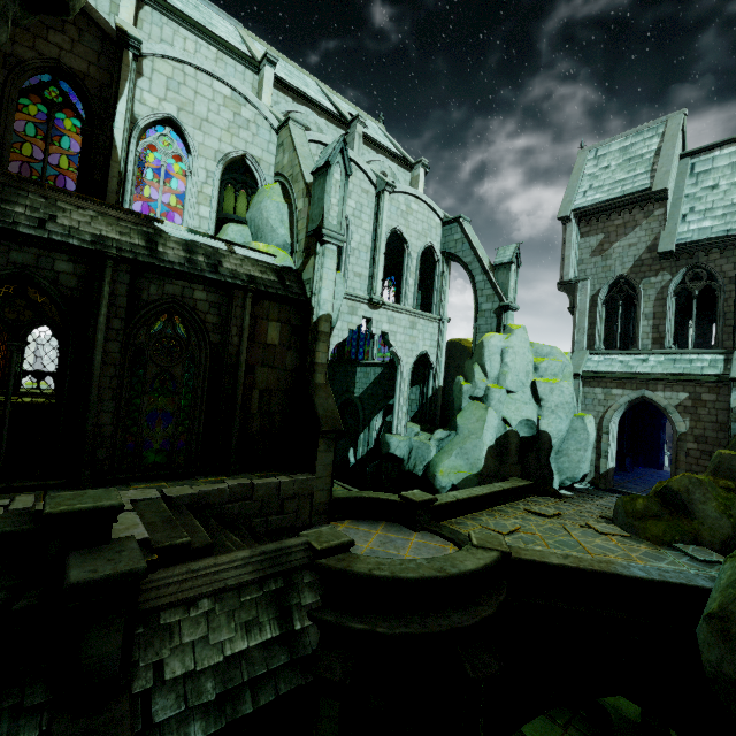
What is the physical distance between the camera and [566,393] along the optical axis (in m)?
18.4

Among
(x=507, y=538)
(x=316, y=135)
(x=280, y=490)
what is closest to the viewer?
(x=280, y=490)

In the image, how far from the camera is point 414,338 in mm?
22031

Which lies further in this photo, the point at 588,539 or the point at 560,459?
the point at 560,459

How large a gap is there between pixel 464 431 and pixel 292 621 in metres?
13.1

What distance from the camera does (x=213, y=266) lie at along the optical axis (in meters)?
11.2

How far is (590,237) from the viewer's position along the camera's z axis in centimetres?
2211

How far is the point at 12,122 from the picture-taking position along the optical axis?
36.1 ft

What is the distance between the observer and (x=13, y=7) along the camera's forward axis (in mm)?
8820

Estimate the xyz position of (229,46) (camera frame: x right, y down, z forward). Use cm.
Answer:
(-674, -1564, 1791)

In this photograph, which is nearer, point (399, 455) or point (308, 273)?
point (308, 273)

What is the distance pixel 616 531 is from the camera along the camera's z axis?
1289 cm

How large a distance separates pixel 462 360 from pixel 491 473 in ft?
25.9

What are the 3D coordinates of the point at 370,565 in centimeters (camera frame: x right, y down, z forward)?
(6, 412, 769)

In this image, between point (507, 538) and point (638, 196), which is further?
point (638, 196)

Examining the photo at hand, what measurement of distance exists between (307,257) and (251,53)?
51.4 ft

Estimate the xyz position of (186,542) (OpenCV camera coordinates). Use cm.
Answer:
(-329, 316, 668)

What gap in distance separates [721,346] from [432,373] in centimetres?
1390

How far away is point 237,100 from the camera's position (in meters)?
15.1

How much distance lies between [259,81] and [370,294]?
12346 mm

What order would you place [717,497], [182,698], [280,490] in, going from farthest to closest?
1. [717,497]
2. [280,490]
3. [182,698]

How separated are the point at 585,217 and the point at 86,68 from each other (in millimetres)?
24709

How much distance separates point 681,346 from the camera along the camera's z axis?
26.5 metres
